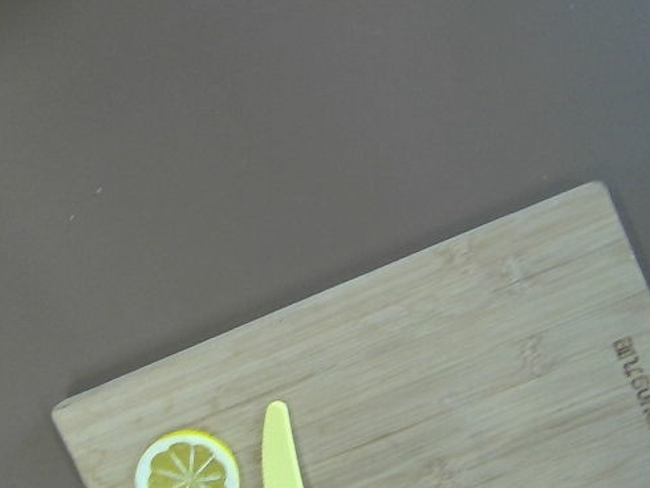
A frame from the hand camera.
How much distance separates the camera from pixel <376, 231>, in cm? Estimated at 35 cm.
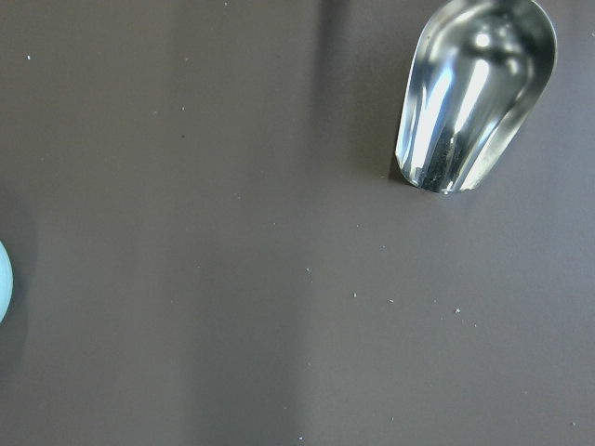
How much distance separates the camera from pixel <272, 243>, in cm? Estimated at 35 cm.
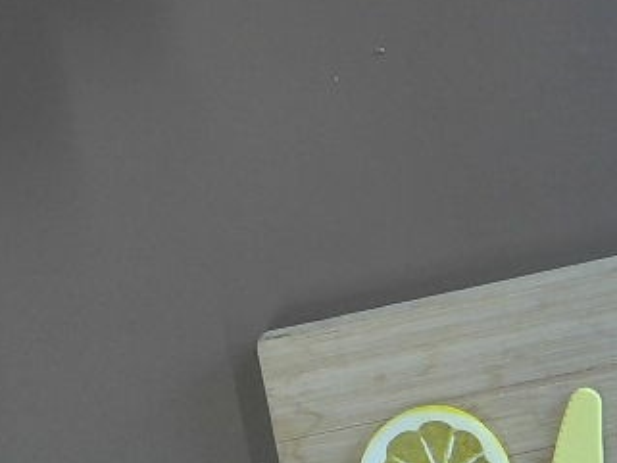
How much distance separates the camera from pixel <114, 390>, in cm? Estimated at 37 cm.
